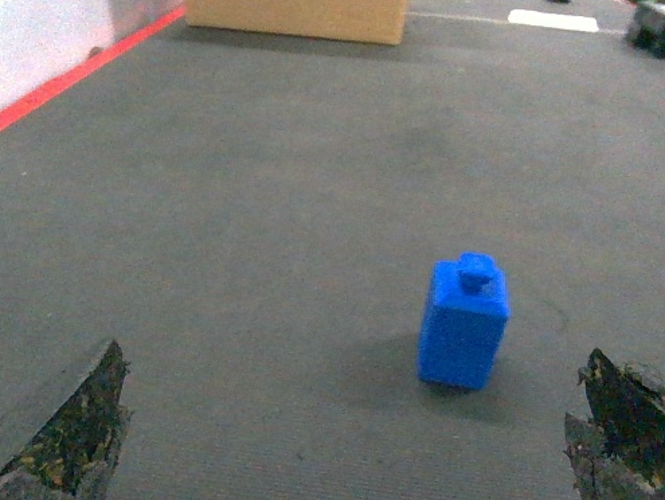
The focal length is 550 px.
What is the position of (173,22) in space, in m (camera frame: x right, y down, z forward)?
(-0.351, -0.505, 1.181)

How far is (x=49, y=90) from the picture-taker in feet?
2.637

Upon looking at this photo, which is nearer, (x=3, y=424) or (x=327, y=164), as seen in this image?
(x=3, y=424)

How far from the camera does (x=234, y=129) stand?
0.714m

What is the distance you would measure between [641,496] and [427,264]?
406 mm

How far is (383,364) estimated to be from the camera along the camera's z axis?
38.3 cm

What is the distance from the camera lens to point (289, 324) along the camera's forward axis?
411mm

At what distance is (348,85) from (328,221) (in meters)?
0.436

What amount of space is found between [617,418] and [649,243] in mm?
522

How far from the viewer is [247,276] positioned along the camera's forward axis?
1.493 feet

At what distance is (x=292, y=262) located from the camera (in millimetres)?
475

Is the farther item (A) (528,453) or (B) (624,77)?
(B) (624,77)

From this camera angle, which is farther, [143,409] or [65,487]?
[143,409]

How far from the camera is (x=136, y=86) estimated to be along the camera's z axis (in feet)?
2.720

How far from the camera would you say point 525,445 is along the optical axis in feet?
1.109

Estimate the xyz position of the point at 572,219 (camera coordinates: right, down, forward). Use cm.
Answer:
(24.9, -3.1, 57.0)

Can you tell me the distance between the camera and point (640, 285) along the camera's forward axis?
479 mm

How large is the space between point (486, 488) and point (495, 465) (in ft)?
0.054

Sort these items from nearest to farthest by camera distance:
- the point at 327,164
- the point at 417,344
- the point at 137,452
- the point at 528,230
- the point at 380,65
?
the point at 137,452, the point at 417,344, the point at 528,230, the point at 327,164, the point at 380,65

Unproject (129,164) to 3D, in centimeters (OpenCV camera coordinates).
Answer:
(-23.2, -9.8, 61.2)

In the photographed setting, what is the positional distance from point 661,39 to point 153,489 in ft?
4.296

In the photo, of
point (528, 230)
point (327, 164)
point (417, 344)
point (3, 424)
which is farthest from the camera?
point (327, 164)

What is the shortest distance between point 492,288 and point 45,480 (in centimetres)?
30.6
